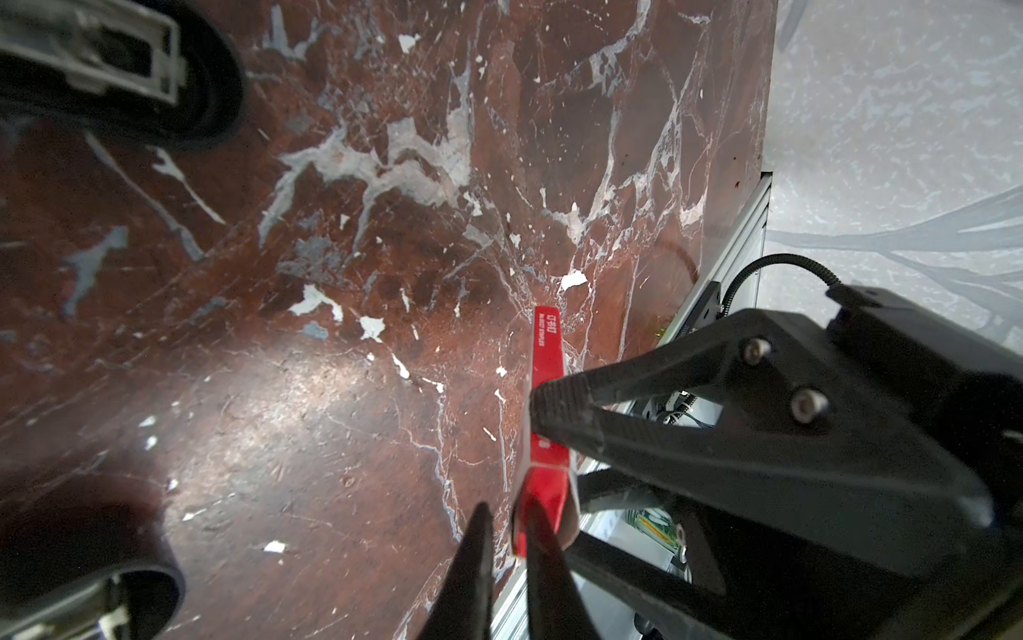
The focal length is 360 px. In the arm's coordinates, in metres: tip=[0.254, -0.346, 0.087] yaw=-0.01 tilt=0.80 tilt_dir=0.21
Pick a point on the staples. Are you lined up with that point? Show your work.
Staples: pixel (545, 355)
Where the gripper would land if it went straight down: (368, 408)
Gap right in the image ≈ 0.030 m
Gap up in the image ≈ 0.032 m
Image right, in the arm's axes = (cos(yaw), sin(yaw)) = (cos(-0.01), sin(-0.01)) = (1.000, -0.010)
Image up, in the arm's axes = (-sin(yaw), cos(yaw)) = (0.010, 1.000)
Move = gap right × image right + gap up × image up = 0.030 × (1.000, -0.010) + 0.032 × (0.010, 1.000) = (0.030, 0.032) m
Goal = tip + move = (0.254, -0.346) + (0.030, 0.032) = (0.284, -0.314) m
Length of the move = √(0.030² + 0.032²) = 0.044 m
Lined up (within 0.02 m)? 0.044 ≥ 0.02, so no
